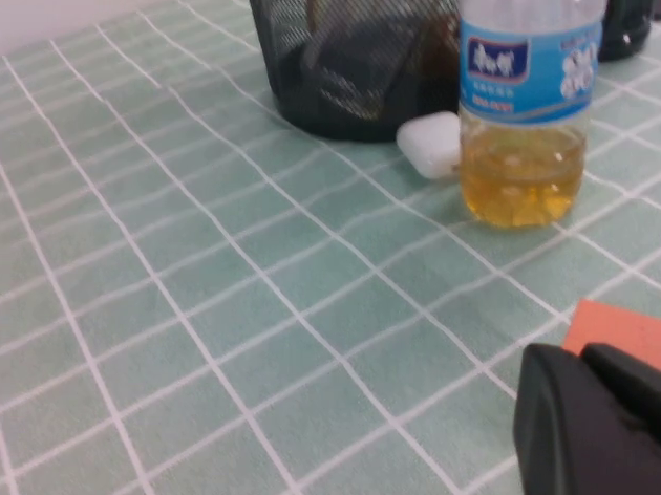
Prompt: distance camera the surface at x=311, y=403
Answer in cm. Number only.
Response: 26.9

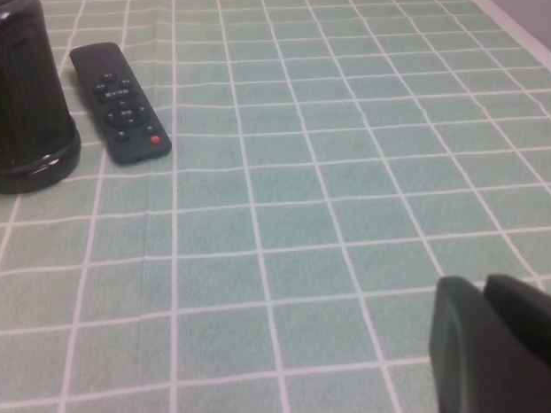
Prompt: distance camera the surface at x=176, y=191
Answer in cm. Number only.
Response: 35.7

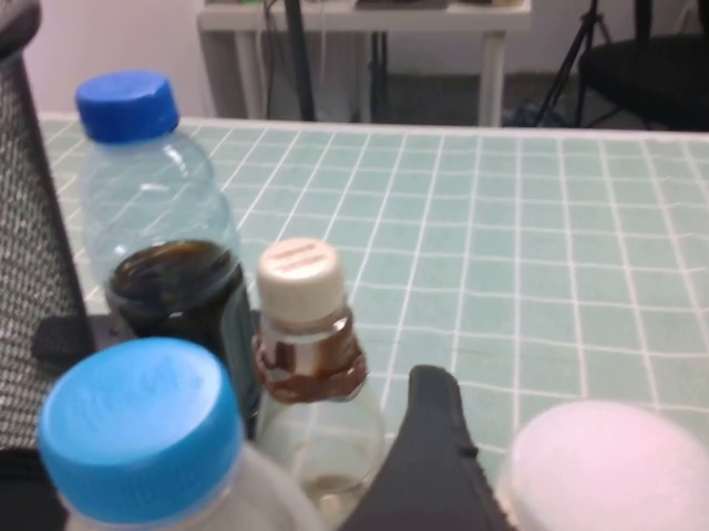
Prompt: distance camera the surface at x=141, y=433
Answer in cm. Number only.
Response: 10.3

